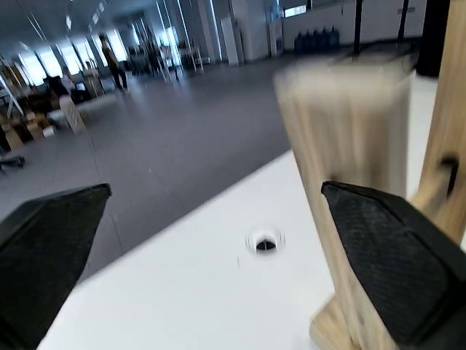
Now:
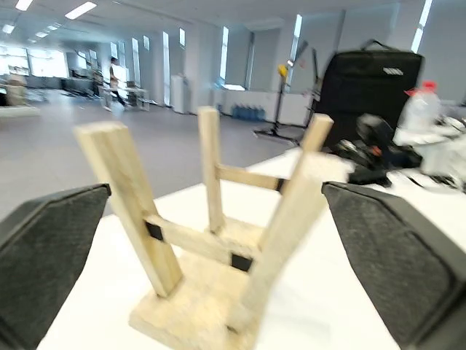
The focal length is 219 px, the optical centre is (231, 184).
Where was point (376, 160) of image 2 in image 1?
out of view
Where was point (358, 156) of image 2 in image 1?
out of view
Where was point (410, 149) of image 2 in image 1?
out of view
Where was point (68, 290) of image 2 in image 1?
on the gripper
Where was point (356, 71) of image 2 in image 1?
out of view
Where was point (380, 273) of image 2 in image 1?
on the gripper
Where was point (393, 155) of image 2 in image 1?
out of view
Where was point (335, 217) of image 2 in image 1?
on the gripper
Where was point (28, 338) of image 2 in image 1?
on the gripper
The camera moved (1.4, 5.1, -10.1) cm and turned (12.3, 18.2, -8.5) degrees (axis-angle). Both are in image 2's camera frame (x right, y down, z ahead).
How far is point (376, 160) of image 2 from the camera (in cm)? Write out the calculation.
In image 1: out of view, so can't triangulate
Estimated depth ≈ 33.7 cm
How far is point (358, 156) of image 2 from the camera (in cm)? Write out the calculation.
In image 1: out of view, so can't triangulate
Estimated depth ≈ 34.8 cm
